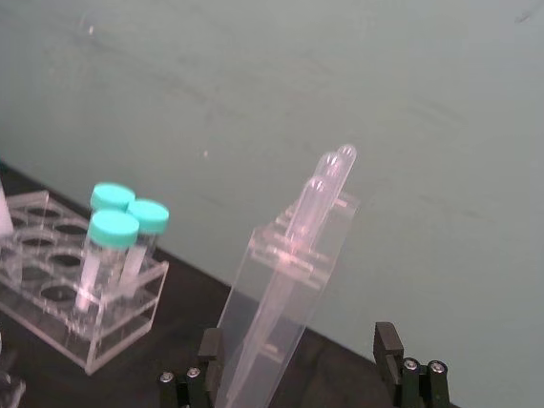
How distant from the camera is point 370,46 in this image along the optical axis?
605mm

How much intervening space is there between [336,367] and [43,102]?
2.751 ft

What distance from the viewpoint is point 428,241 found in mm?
646

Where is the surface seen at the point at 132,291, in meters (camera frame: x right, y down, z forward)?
(-0.118, 0.074, 0.320)

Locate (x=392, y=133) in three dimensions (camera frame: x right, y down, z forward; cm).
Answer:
(20.3, -11.8, 62.5)

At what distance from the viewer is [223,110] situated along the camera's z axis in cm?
72.0

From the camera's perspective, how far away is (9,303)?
1.092ft

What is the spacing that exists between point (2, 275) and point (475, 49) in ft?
2.191

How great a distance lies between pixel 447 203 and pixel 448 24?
281 mm

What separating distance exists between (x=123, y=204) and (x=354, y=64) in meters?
0.463

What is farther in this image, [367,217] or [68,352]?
[367,217]

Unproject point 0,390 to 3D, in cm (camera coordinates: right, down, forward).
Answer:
(-18.9, 13.0, 26.5)

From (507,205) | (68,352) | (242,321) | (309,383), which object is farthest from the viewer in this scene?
(507,205)

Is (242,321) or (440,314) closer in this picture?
(242,321)

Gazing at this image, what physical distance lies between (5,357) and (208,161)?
1.696 ft

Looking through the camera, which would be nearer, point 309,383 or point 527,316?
point 309,383

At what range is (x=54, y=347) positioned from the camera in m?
0.310

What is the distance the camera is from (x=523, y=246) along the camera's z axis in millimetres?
596

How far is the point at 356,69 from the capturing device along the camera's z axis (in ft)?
2.037

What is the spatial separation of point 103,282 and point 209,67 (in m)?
0.524

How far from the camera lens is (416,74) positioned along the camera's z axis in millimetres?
592

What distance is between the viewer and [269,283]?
19.1 cm

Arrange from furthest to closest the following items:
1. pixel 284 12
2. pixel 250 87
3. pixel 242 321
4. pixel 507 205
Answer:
pixel 250 87 → pixel 284 12 → pixel 507 205 → pixel 242 321
